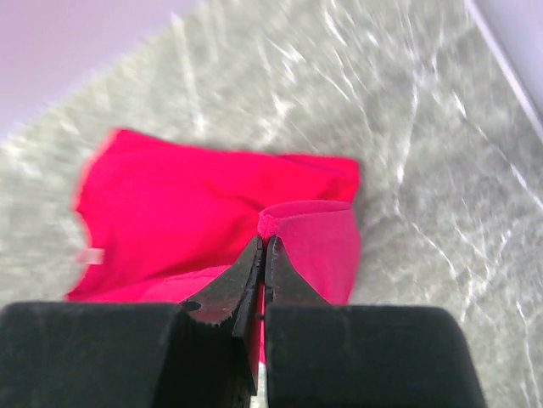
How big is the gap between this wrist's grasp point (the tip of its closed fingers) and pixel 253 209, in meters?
0.299

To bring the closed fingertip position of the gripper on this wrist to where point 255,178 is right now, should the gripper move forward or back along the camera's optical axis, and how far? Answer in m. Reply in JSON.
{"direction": "forward", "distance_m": 0.296}

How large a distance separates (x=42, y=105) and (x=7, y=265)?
27.7 centimetres

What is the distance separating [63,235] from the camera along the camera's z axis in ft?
1.750

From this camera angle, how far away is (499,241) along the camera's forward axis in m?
0.400

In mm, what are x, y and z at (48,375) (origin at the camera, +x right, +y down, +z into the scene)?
(-21, 16, 30)

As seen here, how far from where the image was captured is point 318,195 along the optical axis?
42.4cm

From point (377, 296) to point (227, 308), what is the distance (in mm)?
400

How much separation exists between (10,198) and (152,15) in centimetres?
38.4

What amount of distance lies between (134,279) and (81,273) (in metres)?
0.110

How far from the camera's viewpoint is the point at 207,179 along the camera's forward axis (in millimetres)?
461

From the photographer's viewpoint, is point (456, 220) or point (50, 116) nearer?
point (456, 220)

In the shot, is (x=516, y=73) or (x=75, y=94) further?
(x=75, y=94)

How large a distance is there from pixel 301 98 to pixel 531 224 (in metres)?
0.321

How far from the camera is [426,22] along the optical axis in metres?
0.407

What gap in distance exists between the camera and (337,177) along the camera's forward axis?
0.421 metres

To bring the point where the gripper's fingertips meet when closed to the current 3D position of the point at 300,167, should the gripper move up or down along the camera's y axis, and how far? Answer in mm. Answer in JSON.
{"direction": "up", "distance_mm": 63}

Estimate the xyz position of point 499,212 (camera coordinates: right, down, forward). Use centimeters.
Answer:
(26.7, 1.3, 39.9)

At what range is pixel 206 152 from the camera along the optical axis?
1.529ft

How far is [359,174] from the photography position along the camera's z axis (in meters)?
0.430

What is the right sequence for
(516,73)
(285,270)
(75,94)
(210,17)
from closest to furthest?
(285,270)
(516,73)
(210,17)
(75,94)

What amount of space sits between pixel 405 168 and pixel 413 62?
0.433 feet

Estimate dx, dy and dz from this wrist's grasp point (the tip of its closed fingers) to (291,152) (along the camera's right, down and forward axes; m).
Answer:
(0.023, -0.085, 0.300)

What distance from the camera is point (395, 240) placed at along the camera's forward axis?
0.426m

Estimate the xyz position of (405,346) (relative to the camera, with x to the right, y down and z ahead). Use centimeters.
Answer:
(1.2, 1.3, 3.1)

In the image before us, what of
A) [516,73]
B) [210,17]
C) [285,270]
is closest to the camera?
[285,270]

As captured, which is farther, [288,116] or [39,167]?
[39,167]
